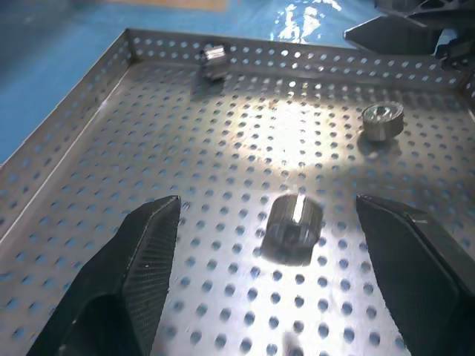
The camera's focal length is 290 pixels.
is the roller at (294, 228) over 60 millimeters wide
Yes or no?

no

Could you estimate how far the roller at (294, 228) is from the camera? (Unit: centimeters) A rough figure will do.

That's 19 centimeters.

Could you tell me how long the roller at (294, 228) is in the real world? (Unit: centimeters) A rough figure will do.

That's around 5 centimeters.

